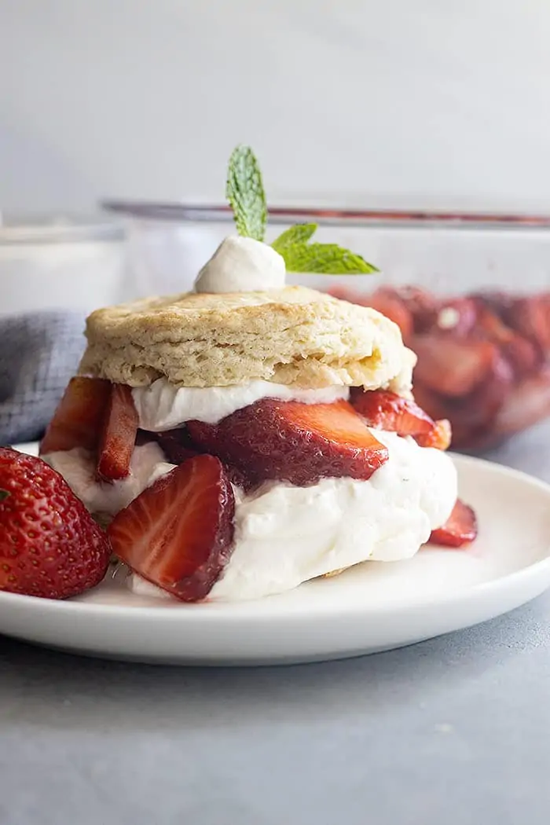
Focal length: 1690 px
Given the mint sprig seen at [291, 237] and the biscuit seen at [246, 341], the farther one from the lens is the mint sprig.
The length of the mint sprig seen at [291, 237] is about 4 cm.
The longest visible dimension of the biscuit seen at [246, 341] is 7 cm.
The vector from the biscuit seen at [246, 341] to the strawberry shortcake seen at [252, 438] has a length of 2 cm.
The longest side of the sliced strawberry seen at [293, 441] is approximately 4 cm.
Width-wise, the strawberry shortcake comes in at 9 cm.
